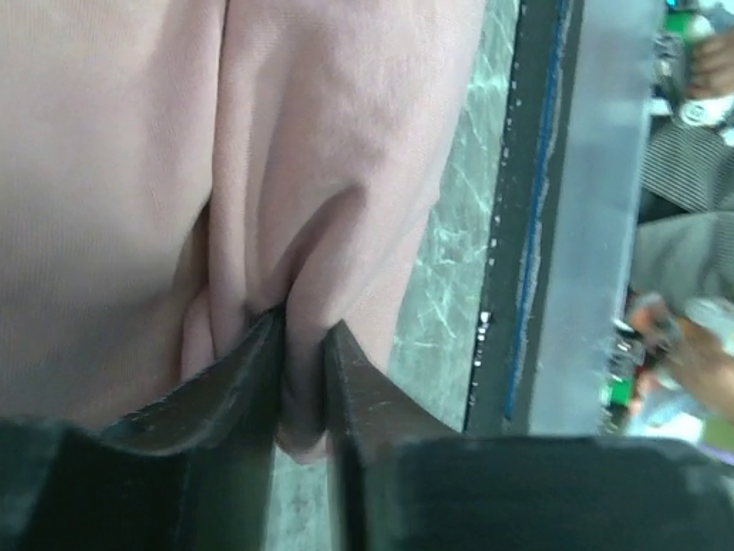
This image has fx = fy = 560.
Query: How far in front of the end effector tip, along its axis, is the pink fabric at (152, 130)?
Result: 2.5 centimeters
